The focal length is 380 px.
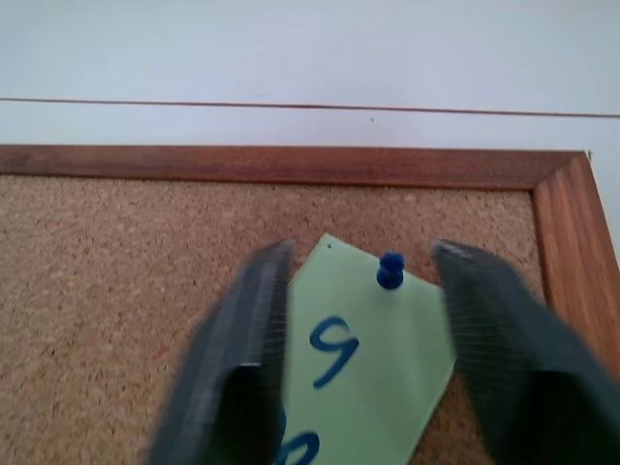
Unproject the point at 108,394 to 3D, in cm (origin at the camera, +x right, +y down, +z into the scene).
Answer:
(-5.8, 4.7, 11.1)

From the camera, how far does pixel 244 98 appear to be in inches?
7.57

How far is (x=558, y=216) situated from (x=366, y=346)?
76 millimetres

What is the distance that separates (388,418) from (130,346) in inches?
3.14

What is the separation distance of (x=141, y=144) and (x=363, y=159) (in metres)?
0.10

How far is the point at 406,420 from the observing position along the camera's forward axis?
0.10 metres

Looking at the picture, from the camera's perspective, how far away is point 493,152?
0.14 meters

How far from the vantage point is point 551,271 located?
0.11m

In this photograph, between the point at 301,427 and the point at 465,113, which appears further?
the point at 465,113

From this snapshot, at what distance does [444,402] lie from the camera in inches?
3.85

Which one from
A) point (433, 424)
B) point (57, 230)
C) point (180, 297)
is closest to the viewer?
point (433, 424)

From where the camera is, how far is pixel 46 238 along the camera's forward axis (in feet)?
0.49

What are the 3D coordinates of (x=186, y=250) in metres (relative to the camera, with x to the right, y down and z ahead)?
(-0.042, 0.006, 0.136)

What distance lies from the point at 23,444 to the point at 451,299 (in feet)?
0.41

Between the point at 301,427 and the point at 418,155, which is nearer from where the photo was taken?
the point at 301,427

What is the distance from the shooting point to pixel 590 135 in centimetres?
14.6

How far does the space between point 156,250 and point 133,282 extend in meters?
0.01

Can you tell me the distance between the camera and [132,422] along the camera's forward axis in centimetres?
10.6

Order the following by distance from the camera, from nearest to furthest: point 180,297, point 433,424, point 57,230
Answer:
point 433,424 < point 180,297 < point 57,230

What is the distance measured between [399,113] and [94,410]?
0.16m

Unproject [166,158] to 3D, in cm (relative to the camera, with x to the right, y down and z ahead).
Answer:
(-5.9, -3.2, 16.2)

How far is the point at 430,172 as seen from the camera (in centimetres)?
13.9

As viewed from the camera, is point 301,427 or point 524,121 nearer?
point 301,427
